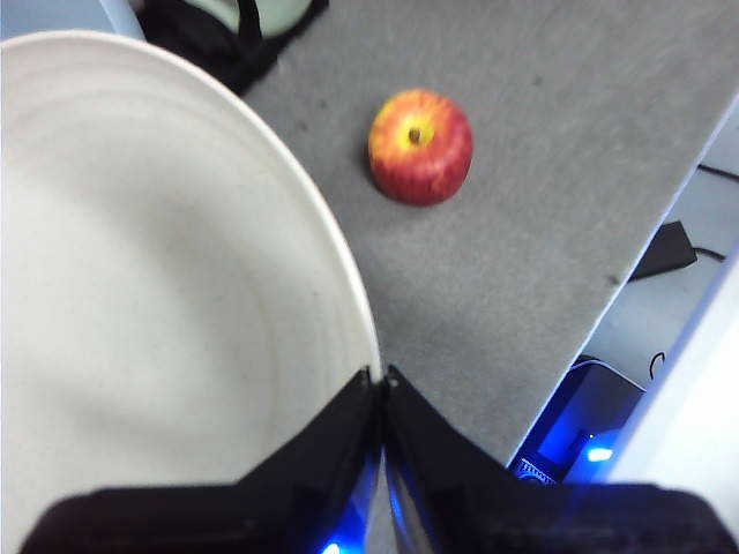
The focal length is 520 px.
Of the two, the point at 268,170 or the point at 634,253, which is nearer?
the point at 268,170

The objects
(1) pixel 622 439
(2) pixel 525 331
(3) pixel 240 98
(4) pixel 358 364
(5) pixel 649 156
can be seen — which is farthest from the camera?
(3) pixel 240 98

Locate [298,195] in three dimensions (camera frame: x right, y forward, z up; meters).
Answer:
(-0.022, 0.142, 0.022)

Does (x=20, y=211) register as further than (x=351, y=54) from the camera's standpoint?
No

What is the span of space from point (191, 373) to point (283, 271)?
5.6cm

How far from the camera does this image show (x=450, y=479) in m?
0.079

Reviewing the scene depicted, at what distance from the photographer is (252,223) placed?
160mm

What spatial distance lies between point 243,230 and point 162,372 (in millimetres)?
64

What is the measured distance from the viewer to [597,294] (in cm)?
35.8

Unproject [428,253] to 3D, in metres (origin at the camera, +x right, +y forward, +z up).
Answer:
(0.037, 0.379, 0.018)

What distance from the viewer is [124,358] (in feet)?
0.620

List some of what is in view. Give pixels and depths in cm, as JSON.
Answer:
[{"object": "cream plate", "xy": [151, 290], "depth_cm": 18.4}]

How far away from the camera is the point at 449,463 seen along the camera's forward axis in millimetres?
85

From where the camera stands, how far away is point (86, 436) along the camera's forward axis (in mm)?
191

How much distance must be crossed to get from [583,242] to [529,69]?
0.149 meters

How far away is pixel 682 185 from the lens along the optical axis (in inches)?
14.86

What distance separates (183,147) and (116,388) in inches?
3.64

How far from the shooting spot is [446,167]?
356 millimetres
